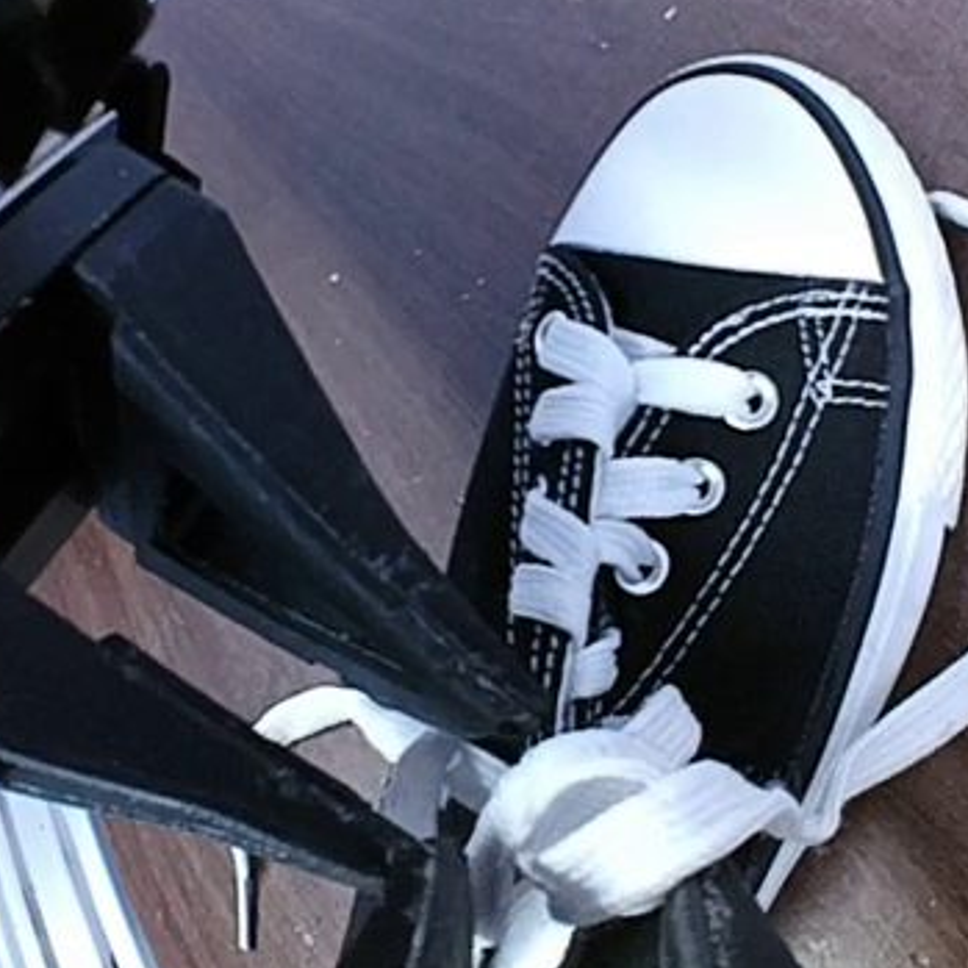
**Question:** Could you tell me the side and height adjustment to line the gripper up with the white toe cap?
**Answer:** 0.03 m right, then 0.05 m up.

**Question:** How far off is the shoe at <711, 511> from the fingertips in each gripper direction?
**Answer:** 0.02 m right, then 0.01 m up, then 0.07 m forward.

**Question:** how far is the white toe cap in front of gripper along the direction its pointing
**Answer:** ~0.11 m.

